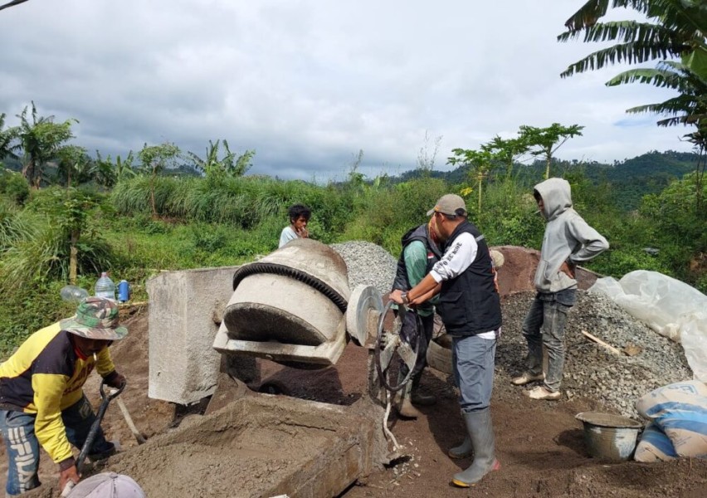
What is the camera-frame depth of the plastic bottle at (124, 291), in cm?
789.5
